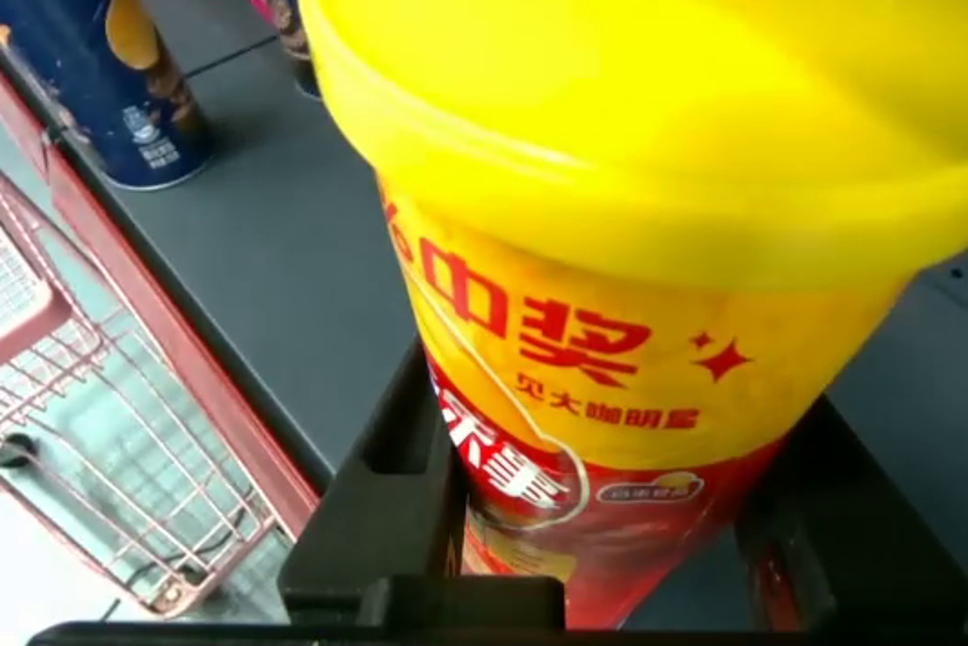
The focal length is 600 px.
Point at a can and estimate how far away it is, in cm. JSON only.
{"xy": [79, 35], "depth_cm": 27.6}
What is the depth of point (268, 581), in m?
1.04
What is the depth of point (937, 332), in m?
0.30
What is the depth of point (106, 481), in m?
1.10
